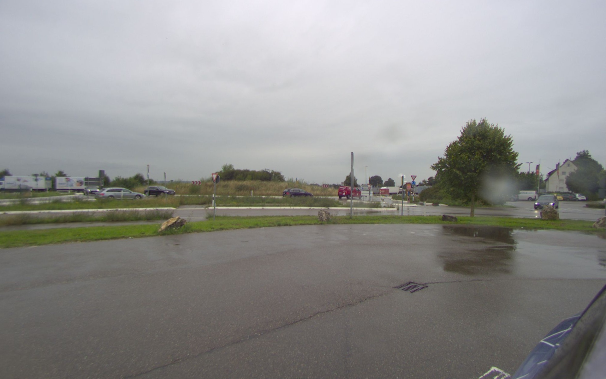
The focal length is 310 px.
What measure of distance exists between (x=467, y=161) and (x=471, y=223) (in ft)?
17.6

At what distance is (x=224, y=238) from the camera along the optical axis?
8.30m

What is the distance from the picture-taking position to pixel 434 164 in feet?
61.8

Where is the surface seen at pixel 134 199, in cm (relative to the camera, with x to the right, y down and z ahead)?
(-1731, 142, 3302)

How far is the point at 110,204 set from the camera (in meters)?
28.5

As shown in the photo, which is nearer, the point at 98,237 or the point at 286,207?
the point at 98,237

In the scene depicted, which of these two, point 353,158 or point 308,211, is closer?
point 353,158

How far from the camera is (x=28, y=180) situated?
6635 centimetres

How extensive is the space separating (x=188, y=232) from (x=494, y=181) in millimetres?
17001

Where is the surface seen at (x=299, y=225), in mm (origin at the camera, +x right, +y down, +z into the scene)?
(30, 1332, 10985)

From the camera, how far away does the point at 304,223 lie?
11564mm

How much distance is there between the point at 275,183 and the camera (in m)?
58.3

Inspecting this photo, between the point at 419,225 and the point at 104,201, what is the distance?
2842 centimetres

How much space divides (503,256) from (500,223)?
6.38m

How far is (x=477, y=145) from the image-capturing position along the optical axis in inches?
696

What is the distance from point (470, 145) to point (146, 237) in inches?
669

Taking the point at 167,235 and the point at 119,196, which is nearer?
the point at 167,235

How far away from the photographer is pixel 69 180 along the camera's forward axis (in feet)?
225

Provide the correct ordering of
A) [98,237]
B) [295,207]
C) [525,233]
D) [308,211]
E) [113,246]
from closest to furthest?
[113,246], [98,237], [525,233], [308,211], [295,207]

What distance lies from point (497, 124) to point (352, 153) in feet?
30.9

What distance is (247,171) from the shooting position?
64.8 metres

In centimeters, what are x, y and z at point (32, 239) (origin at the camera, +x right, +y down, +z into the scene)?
(-657, 128, 772)

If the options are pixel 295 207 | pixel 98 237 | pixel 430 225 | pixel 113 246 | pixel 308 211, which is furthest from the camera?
pixel 295 207
